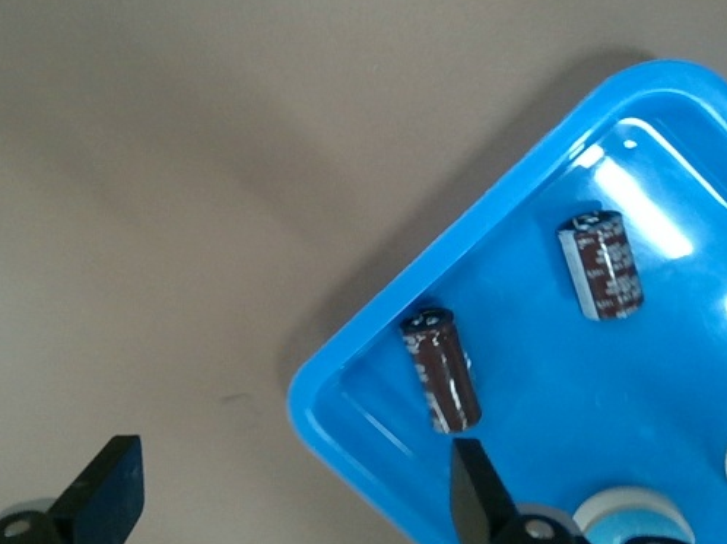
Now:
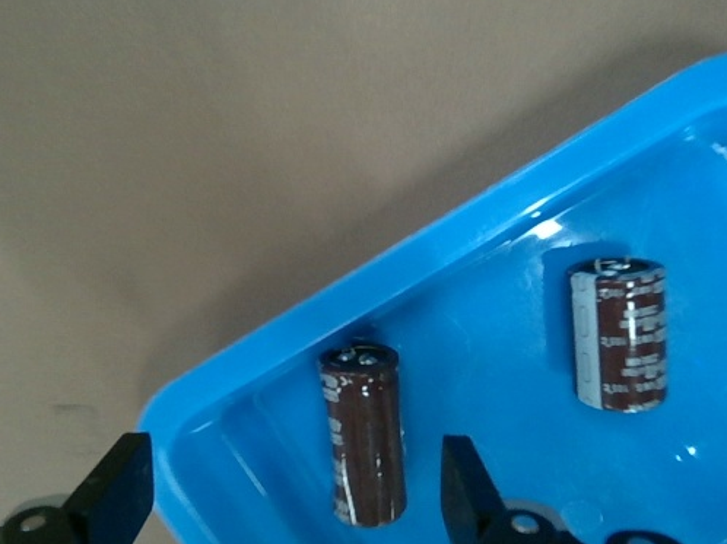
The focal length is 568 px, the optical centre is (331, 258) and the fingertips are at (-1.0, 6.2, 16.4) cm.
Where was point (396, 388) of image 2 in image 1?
[456, 336]
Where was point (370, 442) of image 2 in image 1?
[447, 375]
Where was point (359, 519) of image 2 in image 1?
[451, 428]
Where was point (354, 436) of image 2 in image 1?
[434, 373]
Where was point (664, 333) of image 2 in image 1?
[630, 258]
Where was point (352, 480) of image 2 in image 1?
[440, 403]
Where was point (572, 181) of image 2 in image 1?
[544, 172]
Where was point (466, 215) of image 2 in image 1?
[478, 208]
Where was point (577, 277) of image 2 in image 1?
[562, 235]
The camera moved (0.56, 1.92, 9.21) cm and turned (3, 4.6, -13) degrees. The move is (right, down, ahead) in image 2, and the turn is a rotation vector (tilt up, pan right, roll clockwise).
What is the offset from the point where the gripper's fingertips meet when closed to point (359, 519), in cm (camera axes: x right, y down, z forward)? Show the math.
In image 1: (451, 428)
Lens distortion: small
With the camera's turn undone = (451, 428) rotated by (-3, -4.6, 13) degrees = (361, 476)
Disparity in y = 476 - 519 = -43 px
Pixels from centre = 476 - 258 = 218 px
Depth = (focal length * move down - pixels from centre * move ahead) / disparity = (568 * 1.92 - 218 * 9.21) / (-43) = (1090.56 - 2007.78) / (-43) = -917.22 / (-43) = 21.3 cm
Right of the camera = (x - centre x) * depth / focal length = (359 - 331) * 21.3 / 568 = 1.1 cm
Down from the camera = (y - centre y) * depth / focal length = (519 - 258) * 21.3 / 568 = 9.8 cm
From the fingertips = (right, down, depth) - fingertips = (1.1, 9.8, 21.3) - (-1.0, 6.2, 16.4) = (2.1, 3.6, 4.9) cm
Between the fingers? no
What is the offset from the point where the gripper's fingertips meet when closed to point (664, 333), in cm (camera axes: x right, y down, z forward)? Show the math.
In image 1: (630, 258)
Lens distortion: small
With the camera's turn undone = (630, 258) rotated by (-3, -4.6, 13) degrees = (565, 347)
Disparity in x = 565 - 664 = -99 px
Pixels from centre = 565 - 331 = 234 px
Depth = (focal length * move right - pixels from centre * move ahead) / disparity = (568 * 0.56 - 234 * 9.21) / (-99) = (318.08 - 2155.14) / (-99) = -1837.06 / (-99) = 18.6 cm
Right of the camera = (x - centre x) * depth / focal length = (664 - 331) * 18.6 / 568 = 10.9 cm
Down from the camera = (y - centre y) * depth / focal length = (333 - 258) * 18.6 / 568 = 2.5 cm
From the fingertips = (right, down, depth) - fingertips = (10.9, 2.5, 18.6) - (-1.0, 6.2, 16.4) = (11.9, -3.7, 2.2) cm
Between the fingers? no
